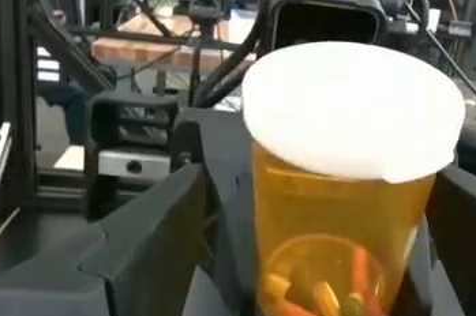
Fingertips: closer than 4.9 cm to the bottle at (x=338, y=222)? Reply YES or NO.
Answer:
YES
